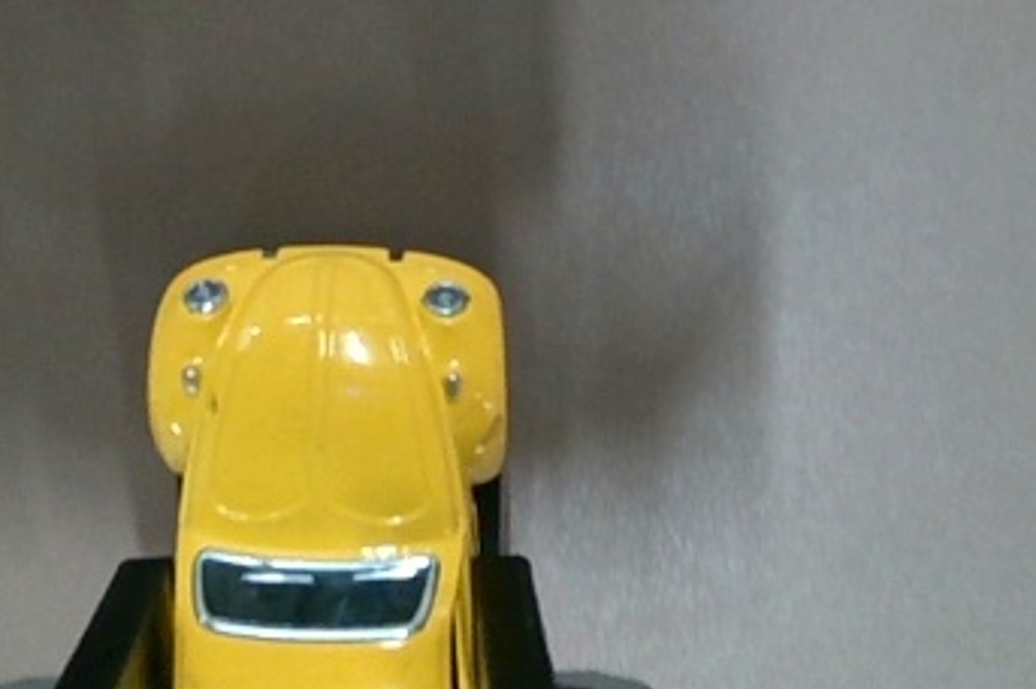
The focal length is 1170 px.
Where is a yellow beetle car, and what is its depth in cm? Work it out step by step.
Pixel: (324, 379)
Opposite edges: (176, 577), (469, 577)
Span in the image = 469 - 176 = 293 px
Actual span ≈ 3.3 cm
Depth = focal length * actual span / span in the image = 1170 * 3.3 / 293 = 13.2 cm
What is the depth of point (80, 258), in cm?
16.9
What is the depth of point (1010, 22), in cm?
15.5
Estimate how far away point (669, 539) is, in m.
0.169
